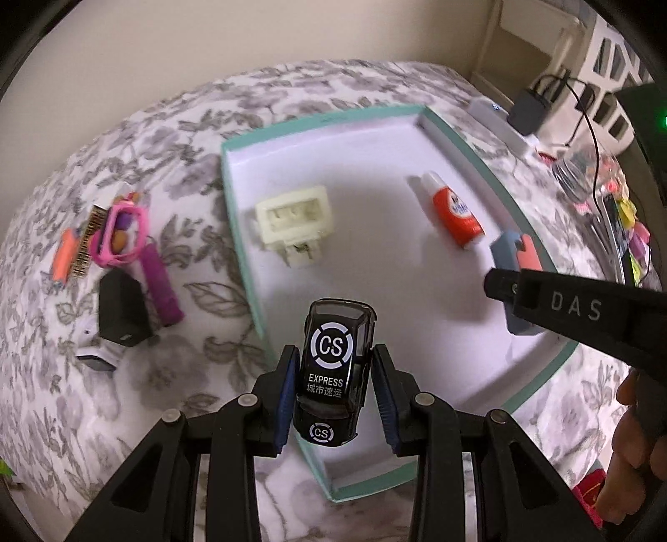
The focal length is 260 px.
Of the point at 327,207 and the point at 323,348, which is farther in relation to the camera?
the point at 327,207

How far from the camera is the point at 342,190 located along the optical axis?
20.9cm

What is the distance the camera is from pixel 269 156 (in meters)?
0.23

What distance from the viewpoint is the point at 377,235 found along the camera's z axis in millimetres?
193

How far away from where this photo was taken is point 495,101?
1.162 feet

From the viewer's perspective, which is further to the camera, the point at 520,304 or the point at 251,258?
the point at 251,258

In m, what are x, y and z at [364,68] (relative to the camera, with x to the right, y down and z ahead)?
(0.057, -0.380, 0.323)

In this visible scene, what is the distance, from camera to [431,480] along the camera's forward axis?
0.04 m

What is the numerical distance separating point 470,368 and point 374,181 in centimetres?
17.4

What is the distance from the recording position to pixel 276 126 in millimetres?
205

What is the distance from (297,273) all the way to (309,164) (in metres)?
0.11

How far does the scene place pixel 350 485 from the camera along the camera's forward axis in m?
0.12

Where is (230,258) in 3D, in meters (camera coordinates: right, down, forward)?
(-0.080, -0.022, 0.188)

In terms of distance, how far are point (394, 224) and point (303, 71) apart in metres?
0.34

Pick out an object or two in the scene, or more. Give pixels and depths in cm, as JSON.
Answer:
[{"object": "teal-rimmed tray", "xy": [389, 187], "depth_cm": 21.2}, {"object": "flower-patterned tabletop", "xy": [175, 138], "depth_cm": 25.0}]

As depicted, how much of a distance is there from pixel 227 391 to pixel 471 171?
0.925 ft

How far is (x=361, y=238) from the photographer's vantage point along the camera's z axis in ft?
0.63
